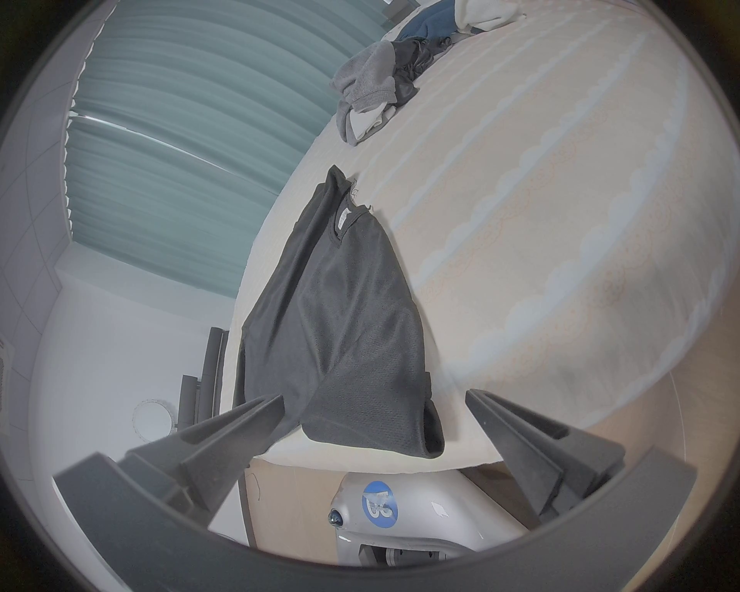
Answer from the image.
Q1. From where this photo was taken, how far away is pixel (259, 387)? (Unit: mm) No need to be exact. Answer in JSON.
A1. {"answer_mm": 363}

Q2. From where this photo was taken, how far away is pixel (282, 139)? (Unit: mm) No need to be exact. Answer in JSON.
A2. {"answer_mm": 1184}

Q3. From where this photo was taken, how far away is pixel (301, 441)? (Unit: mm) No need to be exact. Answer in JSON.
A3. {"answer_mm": 223}

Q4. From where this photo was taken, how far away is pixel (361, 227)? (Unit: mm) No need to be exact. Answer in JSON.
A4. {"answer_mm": 226}

